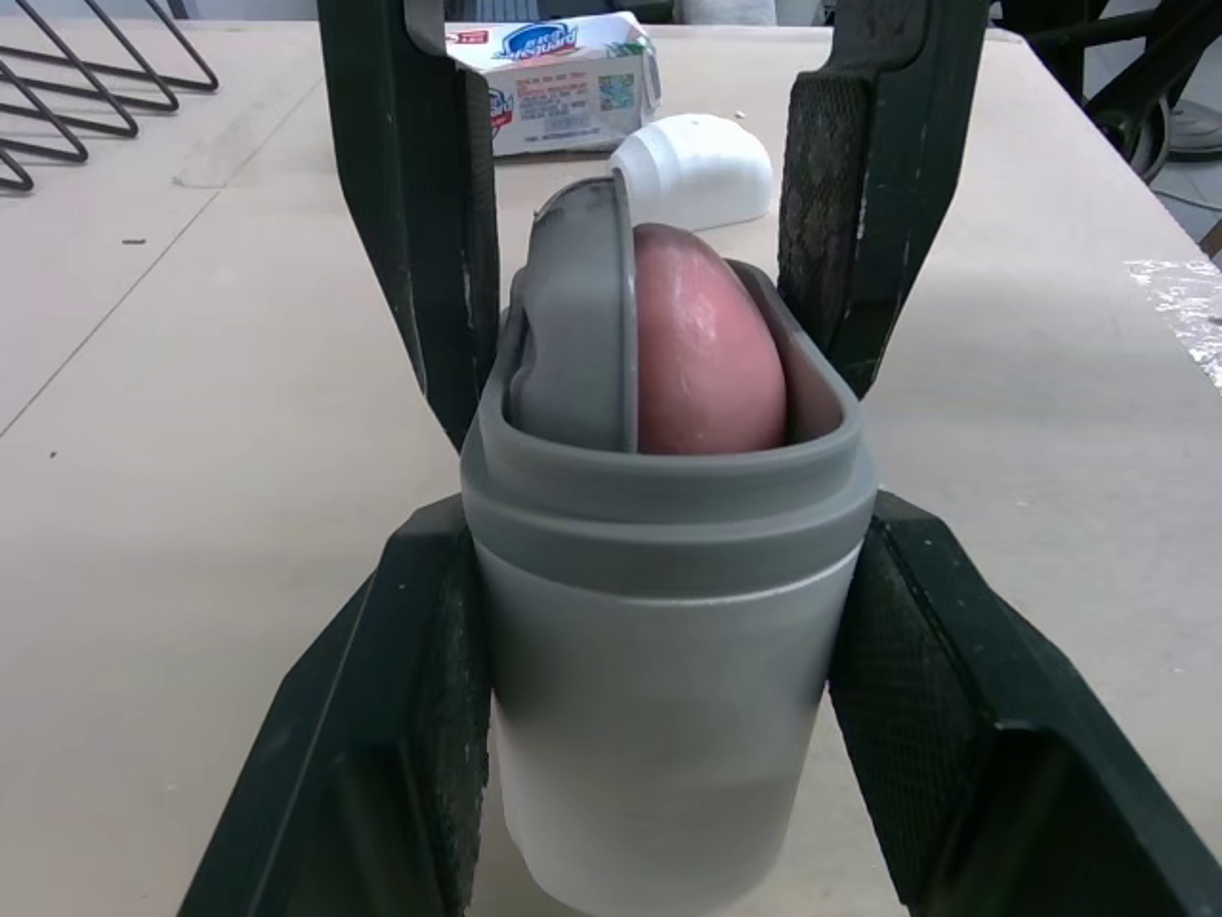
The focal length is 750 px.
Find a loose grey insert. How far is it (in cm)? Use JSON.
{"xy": [571, 325], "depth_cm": 7.0}
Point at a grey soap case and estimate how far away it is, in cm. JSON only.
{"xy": [669, 726], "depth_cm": 7.3}
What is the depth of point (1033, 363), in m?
0.232
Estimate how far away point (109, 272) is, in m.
0.267
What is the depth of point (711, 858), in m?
0.089
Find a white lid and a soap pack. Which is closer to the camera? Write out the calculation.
White lid: at (695, 169), depth ≈ 27.7 cm
Soap pack: at (556, 86), depth ≈ 31.3 cm
Compare the depths: 27.7 < 31.3
Answer: white lid
